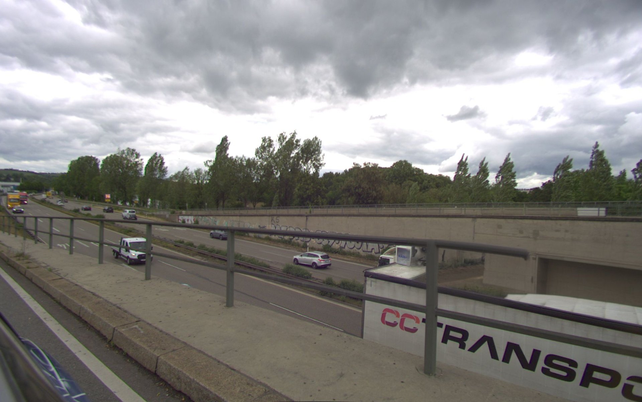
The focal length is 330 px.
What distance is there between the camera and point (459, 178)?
42.9m

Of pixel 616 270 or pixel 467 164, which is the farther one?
pixel 467 164

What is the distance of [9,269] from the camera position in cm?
822

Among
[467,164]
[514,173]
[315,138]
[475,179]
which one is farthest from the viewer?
[315,138]

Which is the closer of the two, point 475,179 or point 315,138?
point 475,179

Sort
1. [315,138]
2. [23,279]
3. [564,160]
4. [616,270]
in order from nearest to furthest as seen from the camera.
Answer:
[23,279] < [616,270] < [564,160] < [315,138]

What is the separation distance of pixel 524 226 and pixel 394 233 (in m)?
12.5

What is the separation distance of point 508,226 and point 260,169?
163 feet

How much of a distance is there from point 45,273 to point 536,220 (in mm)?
32455

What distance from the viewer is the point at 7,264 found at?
8.59 meters

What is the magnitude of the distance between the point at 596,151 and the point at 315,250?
118ft

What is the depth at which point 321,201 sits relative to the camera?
58667 millimetres

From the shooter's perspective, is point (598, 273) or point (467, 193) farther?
point (467, 193)

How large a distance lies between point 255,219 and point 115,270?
85.2 feet

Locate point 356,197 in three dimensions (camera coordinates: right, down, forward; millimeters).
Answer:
(6310, -359, 51296)

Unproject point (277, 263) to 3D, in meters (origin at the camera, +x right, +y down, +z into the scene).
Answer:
(-4.15, 6.62, 35.90)

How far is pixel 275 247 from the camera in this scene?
46.9 metres

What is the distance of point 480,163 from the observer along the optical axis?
158 ft

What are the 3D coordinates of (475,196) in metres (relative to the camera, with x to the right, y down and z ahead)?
(22.64, -0.44, 47.28)

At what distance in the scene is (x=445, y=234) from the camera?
3339cm

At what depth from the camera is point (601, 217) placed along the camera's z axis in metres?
25.5

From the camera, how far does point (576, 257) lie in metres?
26.5

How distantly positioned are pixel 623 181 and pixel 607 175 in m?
7.05
